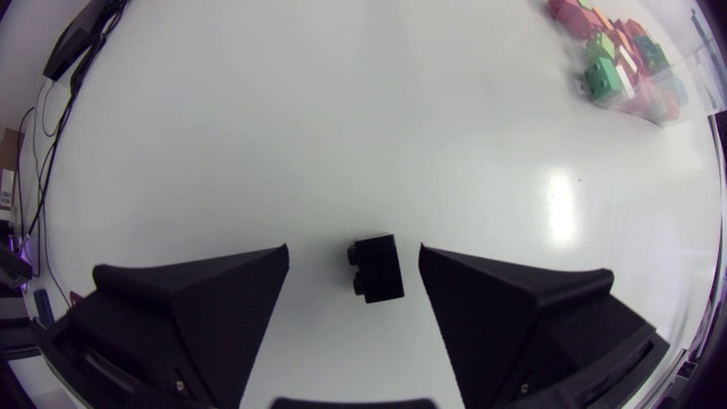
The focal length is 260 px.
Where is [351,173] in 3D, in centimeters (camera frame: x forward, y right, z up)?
(15.6, -0.1, 0.7)

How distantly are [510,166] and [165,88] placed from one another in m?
0.29

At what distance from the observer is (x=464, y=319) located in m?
0.07

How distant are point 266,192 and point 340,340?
105mm

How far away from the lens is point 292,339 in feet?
0.47

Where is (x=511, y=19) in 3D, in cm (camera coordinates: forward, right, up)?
(16.8, 14.7, 15.3)

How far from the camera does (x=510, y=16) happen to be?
0.17 metres

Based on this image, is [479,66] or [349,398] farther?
[479,66]

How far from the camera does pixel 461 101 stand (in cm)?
15.8

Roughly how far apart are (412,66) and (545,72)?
12.3 centimetres

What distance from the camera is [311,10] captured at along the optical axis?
0.18 m

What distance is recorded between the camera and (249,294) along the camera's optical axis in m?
0.07

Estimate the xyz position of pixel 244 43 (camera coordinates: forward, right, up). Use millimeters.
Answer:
(178, -90, 118)

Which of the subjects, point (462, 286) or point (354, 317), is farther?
point (354, 317)

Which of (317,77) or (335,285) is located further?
(317,77)

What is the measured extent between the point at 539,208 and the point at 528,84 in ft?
0.32

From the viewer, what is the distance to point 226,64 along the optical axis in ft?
0.58

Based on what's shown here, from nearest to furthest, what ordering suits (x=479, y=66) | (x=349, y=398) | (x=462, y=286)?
(x=462, y=286), (x=349, y=398), (x=479, y=66)

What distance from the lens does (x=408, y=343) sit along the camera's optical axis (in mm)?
137

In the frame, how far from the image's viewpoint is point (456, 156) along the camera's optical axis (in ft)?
0.50

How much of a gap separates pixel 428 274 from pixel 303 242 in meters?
0.08

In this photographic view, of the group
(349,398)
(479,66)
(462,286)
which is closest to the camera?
(462,286)

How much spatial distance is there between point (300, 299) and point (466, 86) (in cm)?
18.0
